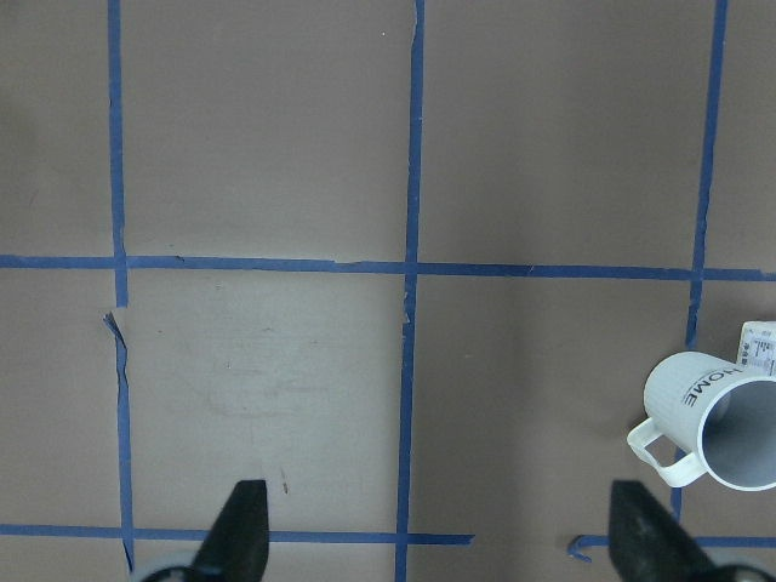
**How far must you still advance to be level with the cup at (707, 403)? A rough figure will do.**
235 mm.

**What left-right shift would put the TCP in line with the cup at (707, 403)? A rough figure will do.**
Right 210 mm.

